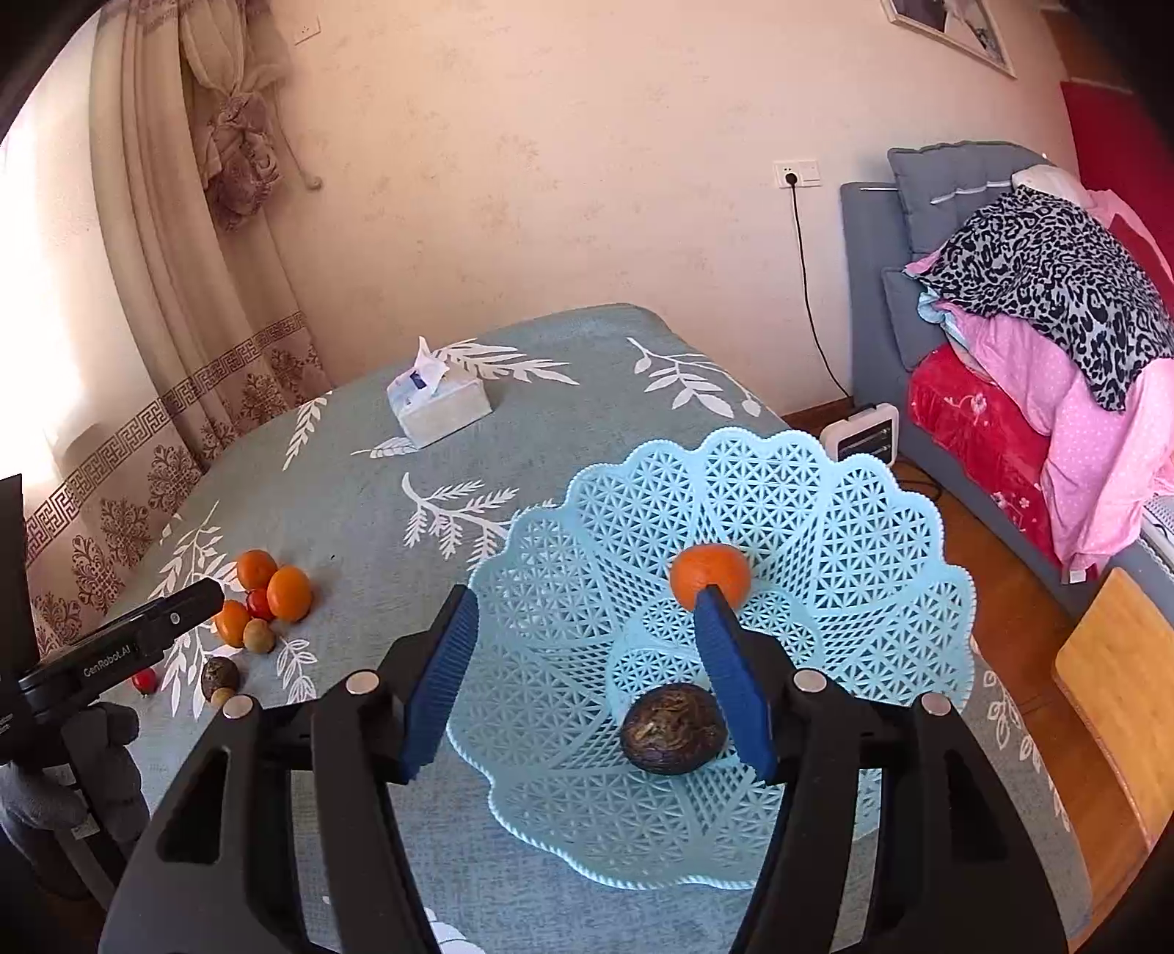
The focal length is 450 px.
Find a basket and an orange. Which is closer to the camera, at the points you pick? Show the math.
Basket: pixel (585, 627), depth ≈ 22.4 cm
Orange: pixel (703, 564), depth ≈ 19.7 cm
Compare the depths: 19.7 < 22.4
Closer to the camera: orange
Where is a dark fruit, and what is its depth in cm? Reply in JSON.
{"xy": [674, 726], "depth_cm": 14.9}
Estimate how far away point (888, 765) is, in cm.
5.7
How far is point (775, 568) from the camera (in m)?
0.215
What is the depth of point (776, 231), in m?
1.136
